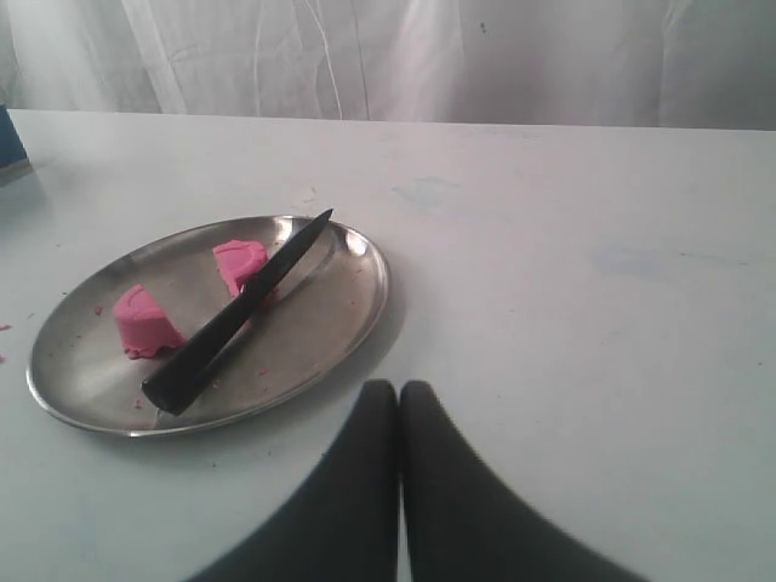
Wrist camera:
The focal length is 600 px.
> Would rotating the camera to the right push the pink dough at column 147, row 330 further from the centre of view?
(A) yes (B) no
A
> Suppose a camera move to centre the pink dough is too small. Which side of centre will the pink dough still be on, right or left?
(A) left (B) right
A
